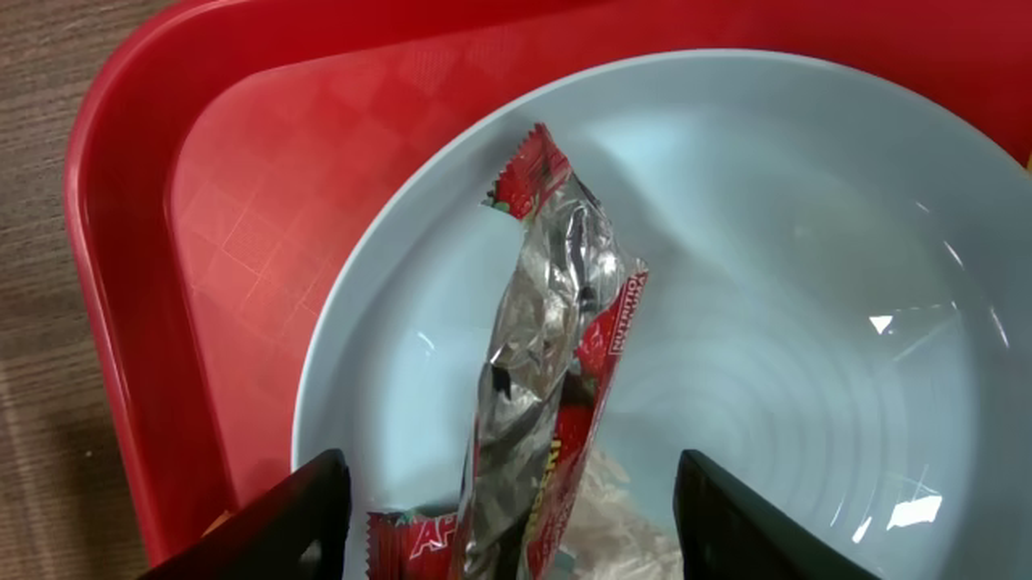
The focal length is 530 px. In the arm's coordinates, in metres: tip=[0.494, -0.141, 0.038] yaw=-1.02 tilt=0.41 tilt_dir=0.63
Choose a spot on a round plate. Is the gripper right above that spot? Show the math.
Round plate: pixel (818, 207)
Spot straight below the gripper: (511, 476)
Offset right in the picture ≈ 0.072 m
Offset up in the picture ≈ 0.053 m
Picture right, in the arm's axes = (cos(yaw), sin(yaw)) = (cos(-1.02), sin(-1.02)) = (0.523, -0.852)
Picture up, in the arm's axes = (-sin(yaw), cos(yaw)) = (0.852, 0.523)
Move = offset right × picture right + offset up × picture up = 0.072 × (0.523, -0.852) + 0.053 × (0.852, 0.523) = (0.083, -0.034) m
New position = tip + move = (0.494, -0.141) + (0.083, -0.034) = (0.577, -0.175) m
Length of the move = √(0.083² + (-0.034)²) = 0.090 m
Lined up (within 0.02 m)? 0.090 ≥ 0.02, so no
